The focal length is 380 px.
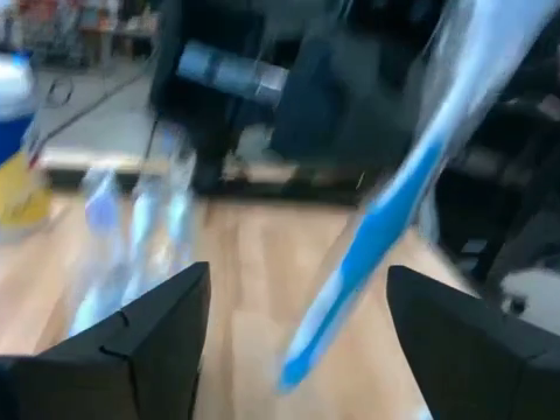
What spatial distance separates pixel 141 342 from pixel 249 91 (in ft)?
0.452

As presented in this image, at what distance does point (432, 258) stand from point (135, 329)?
568mm

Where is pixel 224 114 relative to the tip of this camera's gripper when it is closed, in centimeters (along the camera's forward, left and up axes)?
(6.8, 3.2, 6.5)

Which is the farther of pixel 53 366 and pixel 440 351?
pixel 440 351

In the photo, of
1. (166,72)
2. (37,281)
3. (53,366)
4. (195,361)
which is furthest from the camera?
(37,281)

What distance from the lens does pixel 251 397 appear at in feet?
1.059

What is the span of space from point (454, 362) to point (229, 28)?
15.4 centimetres

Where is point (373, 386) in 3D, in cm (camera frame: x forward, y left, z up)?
(34.7, -8.6, -16.2)

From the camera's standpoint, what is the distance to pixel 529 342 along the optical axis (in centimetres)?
6.4

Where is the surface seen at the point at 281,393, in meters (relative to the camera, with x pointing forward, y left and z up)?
(0.329, -0.001, -0.161)

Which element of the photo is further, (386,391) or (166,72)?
(386,391)

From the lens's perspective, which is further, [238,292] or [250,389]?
[238,292]

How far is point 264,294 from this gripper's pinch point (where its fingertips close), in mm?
354

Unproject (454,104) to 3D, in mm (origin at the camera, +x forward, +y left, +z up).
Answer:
(103, -47, 28)

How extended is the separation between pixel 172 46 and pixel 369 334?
353mm

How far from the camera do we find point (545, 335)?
0.067 m

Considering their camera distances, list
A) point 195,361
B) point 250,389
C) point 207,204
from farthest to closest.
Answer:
point 207,204 → point 250,389 → point 195,361

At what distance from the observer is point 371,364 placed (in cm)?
37.2

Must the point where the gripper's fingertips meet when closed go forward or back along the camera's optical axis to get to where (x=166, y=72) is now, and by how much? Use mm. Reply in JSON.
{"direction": "forward", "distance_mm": 53}

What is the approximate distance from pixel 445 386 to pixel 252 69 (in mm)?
145

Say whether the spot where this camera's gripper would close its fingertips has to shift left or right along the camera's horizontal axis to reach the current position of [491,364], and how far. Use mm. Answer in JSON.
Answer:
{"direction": "right", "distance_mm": 31}

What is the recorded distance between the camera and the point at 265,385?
33.5cm

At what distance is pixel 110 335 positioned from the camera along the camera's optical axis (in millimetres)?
64

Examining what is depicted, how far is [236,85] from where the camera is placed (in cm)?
17.5

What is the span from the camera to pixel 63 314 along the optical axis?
1.263ft

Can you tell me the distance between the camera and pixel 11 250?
1.550ft
